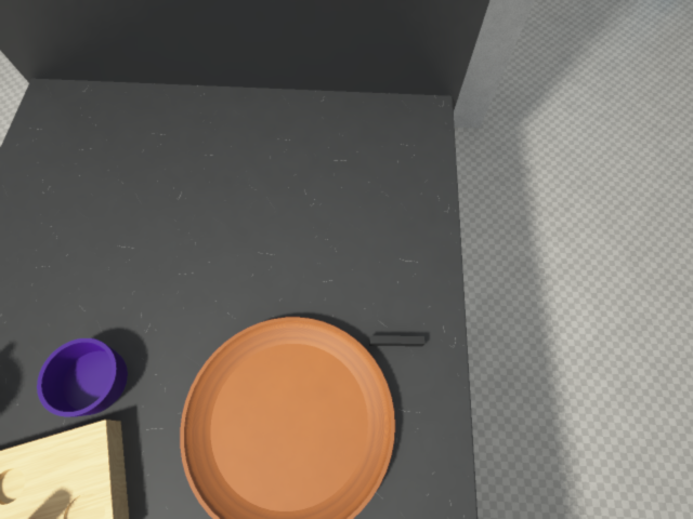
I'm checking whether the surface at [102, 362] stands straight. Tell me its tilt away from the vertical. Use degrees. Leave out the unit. 90
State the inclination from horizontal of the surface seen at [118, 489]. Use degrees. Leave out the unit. 90
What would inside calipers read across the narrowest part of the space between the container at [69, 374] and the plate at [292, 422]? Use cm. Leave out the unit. 8.5
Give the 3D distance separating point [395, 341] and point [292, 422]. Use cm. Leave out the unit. 16.1
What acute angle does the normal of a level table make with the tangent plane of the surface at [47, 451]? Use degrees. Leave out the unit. 90
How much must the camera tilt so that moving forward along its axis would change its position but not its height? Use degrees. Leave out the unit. 67
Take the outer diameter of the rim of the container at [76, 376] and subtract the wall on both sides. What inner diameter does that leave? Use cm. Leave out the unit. 8.1
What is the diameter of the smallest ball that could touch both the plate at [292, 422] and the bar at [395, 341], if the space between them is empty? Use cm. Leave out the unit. 1.2
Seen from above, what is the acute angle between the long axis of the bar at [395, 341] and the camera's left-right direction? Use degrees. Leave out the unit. 1
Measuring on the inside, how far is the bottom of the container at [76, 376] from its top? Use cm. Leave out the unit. 3.6
